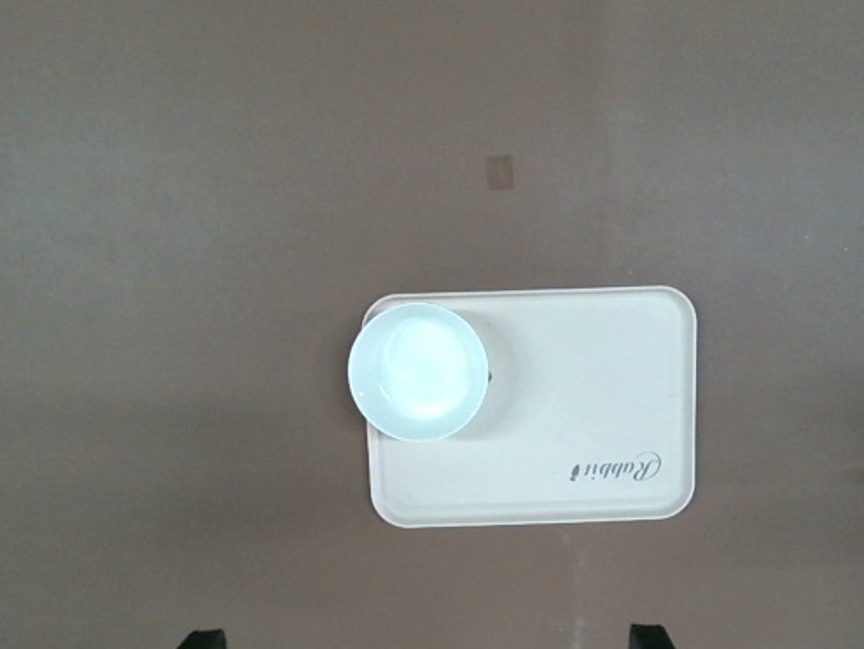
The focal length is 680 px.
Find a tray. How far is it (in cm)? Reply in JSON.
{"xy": [609, 403], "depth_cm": 63.4}
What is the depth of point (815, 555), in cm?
65.7
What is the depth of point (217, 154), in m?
0.603
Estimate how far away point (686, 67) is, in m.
0.594
